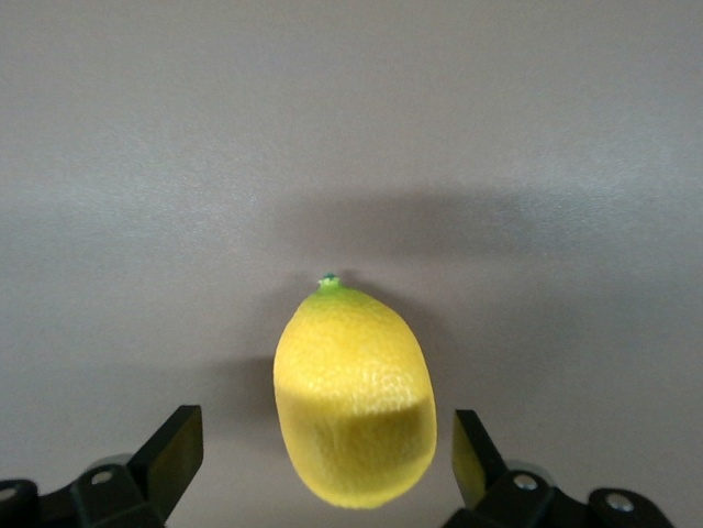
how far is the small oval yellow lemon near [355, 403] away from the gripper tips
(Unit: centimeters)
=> 2.7
